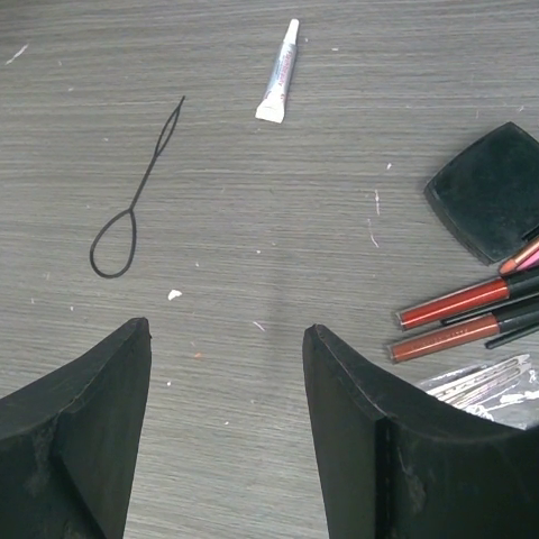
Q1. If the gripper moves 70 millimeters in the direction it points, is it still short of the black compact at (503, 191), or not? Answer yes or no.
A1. yes

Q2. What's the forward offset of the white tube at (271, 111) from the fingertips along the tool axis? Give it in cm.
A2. Around 22.1 centimeters forward.

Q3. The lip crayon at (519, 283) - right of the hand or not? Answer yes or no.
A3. yes

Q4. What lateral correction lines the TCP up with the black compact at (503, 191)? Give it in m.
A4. I'd say 0.162 meters right.

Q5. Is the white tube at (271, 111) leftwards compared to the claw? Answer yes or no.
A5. no

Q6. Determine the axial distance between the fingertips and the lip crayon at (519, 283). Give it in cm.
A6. The lip crayon at (519, 283): 9.7 centimeters.

